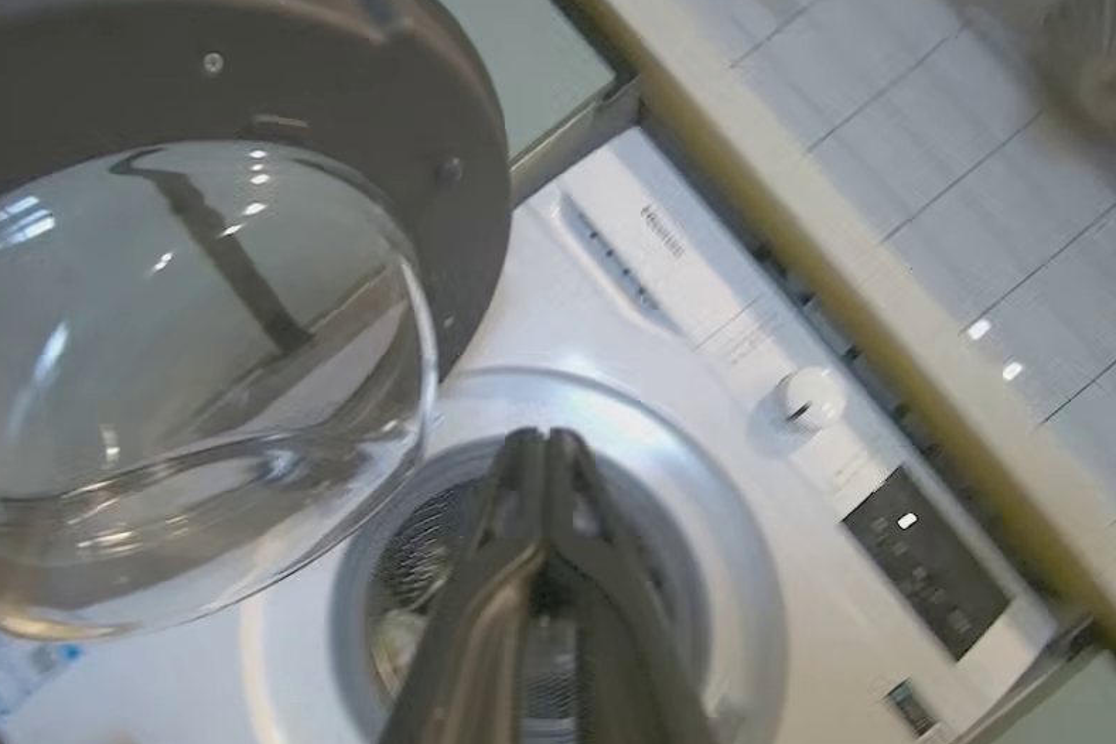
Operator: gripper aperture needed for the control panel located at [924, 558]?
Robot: Around 6.9 cm
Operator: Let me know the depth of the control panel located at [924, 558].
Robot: Around 56.8 cm
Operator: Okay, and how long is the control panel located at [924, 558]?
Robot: Around 14.5 cm
